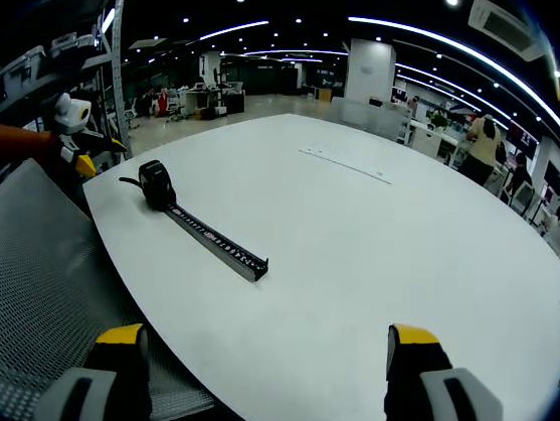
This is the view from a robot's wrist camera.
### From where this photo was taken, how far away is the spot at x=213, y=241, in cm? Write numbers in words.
Twenty-nine centimetres.

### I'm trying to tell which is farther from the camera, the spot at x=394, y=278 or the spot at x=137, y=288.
The spot at x=394, y=278.

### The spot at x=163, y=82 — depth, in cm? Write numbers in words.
Four hundred ninety centimetres.

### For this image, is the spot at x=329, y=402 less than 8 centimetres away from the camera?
No.

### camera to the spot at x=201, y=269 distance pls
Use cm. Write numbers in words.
Twenty-six centimetres.

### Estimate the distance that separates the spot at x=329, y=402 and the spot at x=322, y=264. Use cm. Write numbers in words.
Eighteen centimetres.

